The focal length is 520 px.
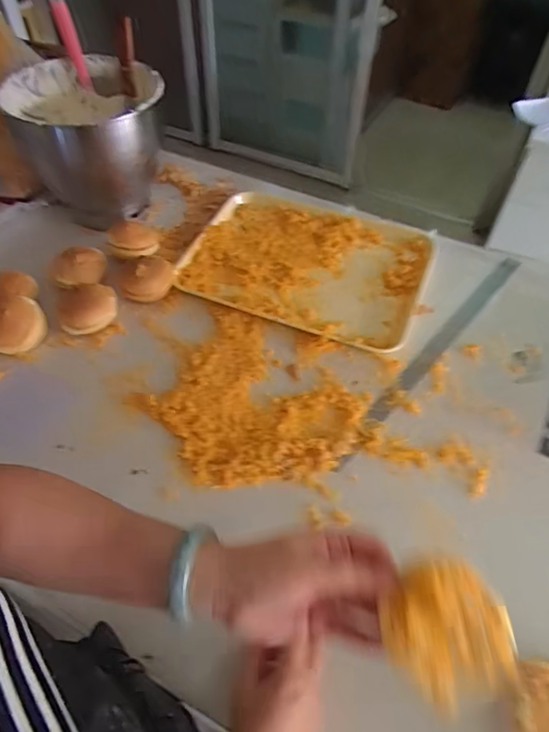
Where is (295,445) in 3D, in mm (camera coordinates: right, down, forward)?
(27, 101, 659)

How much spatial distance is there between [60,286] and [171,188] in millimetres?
317

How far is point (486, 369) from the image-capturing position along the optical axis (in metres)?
0.752

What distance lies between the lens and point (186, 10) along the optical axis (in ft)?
7.509

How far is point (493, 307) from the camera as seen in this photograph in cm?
83.2

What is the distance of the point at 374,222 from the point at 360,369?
0.337 meters

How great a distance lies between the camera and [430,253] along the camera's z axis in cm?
89.2

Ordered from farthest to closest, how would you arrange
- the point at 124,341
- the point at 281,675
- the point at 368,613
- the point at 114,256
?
the point at 114,256 > the point at 124,341 > the point at 281,675 > the point at 368,613

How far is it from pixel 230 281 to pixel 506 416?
46.1 cm

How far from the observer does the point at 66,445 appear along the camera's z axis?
2.170 feet

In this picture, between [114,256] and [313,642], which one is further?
[114,256]

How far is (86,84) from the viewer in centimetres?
89.0

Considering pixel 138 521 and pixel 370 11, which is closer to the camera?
pixel 138 521

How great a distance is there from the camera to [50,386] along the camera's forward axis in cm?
71.6

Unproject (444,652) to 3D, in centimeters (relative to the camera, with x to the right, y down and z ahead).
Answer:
(10.6, 17.8, 32.4)

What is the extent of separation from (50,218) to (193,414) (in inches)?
20.39

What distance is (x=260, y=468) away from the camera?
0.638 m

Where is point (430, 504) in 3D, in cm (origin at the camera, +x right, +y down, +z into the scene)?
(19.1, 16.9, 63.7)

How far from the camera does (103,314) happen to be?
2.469ft

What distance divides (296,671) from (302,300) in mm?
527

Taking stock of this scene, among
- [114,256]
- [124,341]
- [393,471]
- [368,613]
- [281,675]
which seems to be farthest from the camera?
[114,256]

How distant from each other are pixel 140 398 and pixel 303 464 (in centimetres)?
23.8

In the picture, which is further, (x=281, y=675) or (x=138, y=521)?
(x=281, y=675)
